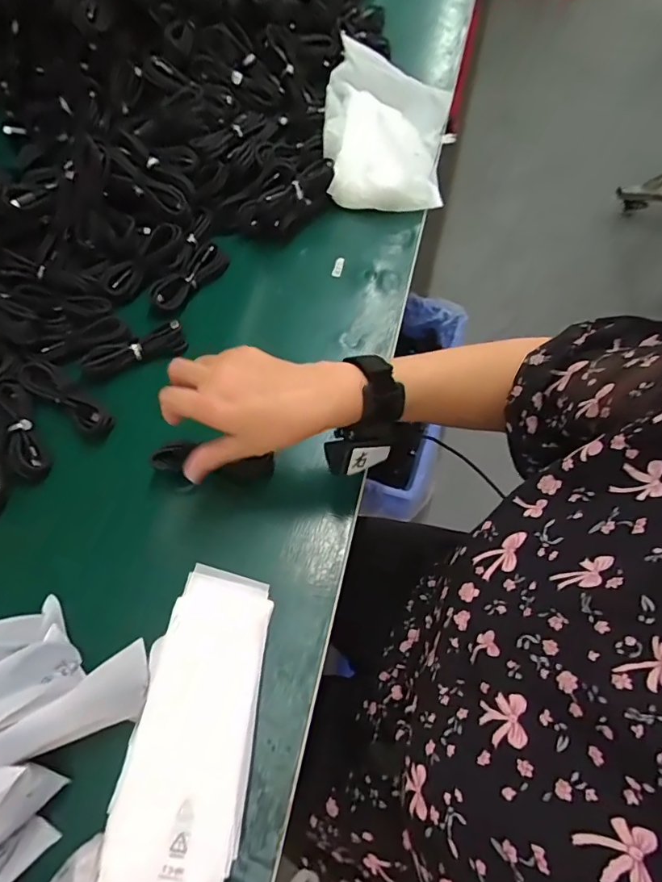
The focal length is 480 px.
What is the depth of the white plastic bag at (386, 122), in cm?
63.3
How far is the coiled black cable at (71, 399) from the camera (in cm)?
48.9
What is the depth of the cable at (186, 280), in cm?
54.3
